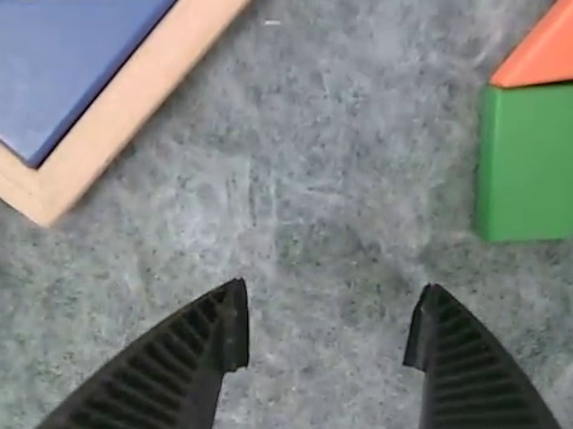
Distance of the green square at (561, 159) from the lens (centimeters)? 12.6 cm
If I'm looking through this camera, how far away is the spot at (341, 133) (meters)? 0.132 m
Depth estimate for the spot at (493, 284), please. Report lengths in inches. 5.7 in
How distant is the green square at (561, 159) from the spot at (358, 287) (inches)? 2.2 in
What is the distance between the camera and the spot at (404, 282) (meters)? 0.143 m
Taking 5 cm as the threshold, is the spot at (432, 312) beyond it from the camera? yep
